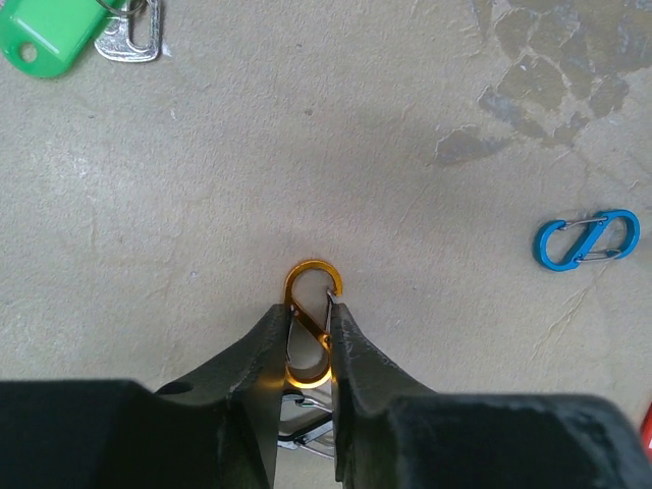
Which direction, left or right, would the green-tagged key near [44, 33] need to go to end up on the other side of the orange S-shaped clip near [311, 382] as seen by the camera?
Right.
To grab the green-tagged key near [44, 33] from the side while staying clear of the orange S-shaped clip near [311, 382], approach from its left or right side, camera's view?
Left.
